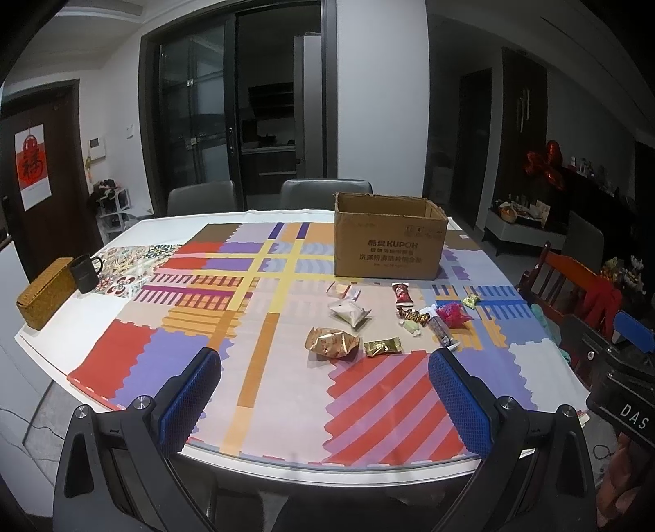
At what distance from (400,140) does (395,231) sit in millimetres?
1246

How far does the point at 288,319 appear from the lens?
440 millimetres

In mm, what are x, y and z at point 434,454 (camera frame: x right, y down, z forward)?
(132, 212, 227)

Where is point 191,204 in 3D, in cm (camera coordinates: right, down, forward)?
(-61.3, -34.1, 101.7)

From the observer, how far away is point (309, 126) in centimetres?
152.2

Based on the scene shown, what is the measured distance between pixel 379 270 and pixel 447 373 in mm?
449

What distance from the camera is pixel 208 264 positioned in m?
0.608

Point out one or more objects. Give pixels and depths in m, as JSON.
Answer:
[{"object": "table", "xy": [287, 458], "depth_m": 0.234}, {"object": "white pouch", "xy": [350, 312], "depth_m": 0.418}, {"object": "crumpled gold bag", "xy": [332, 343], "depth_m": 0.354}, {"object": "pink-red bag", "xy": [451, 315], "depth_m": 0.393}, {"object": "green candy", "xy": [471, 302], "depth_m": 0.455}, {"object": "open cardboard box", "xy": [389, 242], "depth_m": 0.487}]

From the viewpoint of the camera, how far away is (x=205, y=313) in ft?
1.476

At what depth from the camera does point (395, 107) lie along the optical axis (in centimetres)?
125.3

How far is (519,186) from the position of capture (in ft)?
6.478

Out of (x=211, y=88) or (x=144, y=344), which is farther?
(x=211, y=88)

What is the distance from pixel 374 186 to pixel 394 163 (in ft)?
0.688

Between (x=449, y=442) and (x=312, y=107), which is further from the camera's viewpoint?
(x=312, y=107)

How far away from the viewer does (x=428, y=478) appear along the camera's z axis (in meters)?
0.201

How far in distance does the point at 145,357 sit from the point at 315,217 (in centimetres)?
68.6

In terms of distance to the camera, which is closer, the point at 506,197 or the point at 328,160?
the point at 328,160

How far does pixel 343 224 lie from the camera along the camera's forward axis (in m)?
0.473
